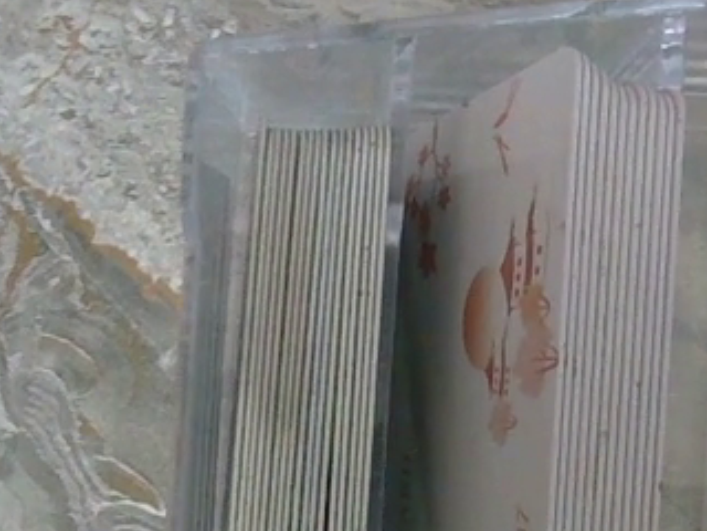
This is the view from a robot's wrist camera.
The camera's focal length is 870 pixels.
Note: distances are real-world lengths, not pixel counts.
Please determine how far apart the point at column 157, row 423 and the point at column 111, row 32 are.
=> 0.080 metres
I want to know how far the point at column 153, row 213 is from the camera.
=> 0.179 metres
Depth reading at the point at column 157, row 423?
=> 0.174 metres
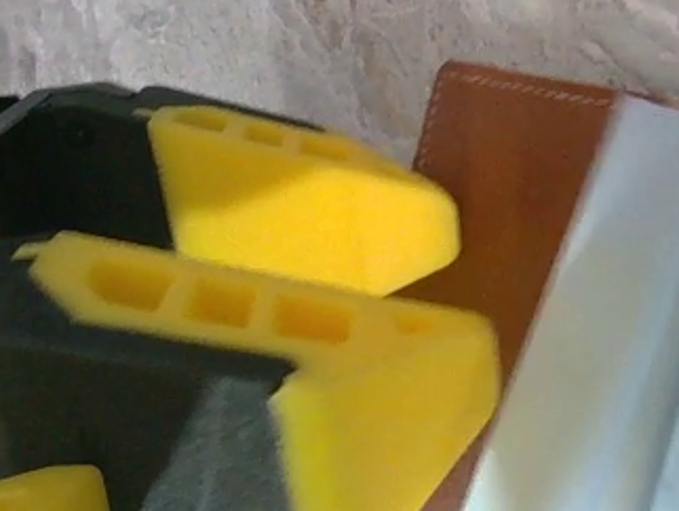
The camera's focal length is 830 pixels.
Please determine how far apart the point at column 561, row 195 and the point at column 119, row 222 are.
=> 0.086 metres
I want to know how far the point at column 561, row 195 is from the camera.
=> 0.149 metres
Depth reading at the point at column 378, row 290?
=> 0.169 metres
